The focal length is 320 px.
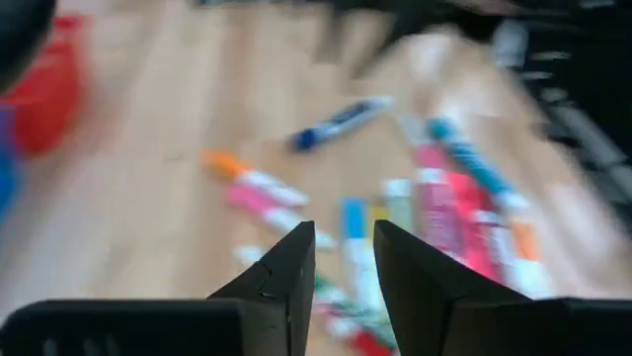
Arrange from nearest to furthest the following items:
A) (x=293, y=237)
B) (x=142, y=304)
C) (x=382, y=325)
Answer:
(x=142, y=304) → (x=293, y=237) → (x=382, y=325)

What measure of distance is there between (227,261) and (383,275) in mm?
151

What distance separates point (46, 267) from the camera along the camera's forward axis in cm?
19.5

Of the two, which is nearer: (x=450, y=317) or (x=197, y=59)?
(x=450, y=317)

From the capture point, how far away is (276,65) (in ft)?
1.211

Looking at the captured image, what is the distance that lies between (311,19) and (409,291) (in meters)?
0.456

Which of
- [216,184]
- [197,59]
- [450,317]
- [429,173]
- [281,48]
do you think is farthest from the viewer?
[281,48]

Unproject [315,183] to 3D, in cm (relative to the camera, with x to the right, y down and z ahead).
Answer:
(-0.2, 0.2, 27.4)

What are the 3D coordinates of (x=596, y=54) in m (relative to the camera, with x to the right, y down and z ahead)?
(0.519, -0.234, 0.589)

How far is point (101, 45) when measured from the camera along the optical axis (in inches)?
13.12

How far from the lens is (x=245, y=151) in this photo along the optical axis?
28.2cm

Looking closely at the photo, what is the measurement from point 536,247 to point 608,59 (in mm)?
558

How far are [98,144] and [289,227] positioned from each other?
0.171 meters

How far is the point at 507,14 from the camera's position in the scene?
210mm

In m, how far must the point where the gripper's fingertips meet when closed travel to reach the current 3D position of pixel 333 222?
0.145

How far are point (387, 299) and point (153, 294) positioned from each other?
16.5 cm

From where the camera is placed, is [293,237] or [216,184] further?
[216,184]

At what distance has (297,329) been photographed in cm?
7.1

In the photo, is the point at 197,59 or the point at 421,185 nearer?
the point at 421,185

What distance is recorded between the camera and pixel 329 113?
1.095 ft

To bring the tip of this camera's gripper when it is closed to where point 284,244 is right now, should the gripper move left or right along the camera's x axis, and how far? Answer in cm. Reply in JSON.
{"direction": "left", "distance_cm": 1.9}

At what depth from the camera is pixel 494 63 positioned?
0.474 meters

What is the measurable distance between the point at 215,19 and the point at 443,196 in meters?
0.350

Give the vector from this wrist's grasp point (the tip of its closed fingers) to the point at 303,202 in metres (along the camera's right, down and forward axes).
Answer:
(-0.022, -0.002, 0.151)

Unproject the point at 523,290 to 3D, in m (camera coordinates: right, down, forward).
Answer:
(0.155, 0.082, 0.239)

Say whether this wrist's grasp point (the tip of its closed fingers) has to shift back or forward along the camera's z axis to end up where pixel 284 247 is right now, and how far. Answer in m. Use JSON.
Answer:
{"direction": "back", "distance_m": 0.027}

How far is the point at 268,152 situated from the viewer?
286 millimetres
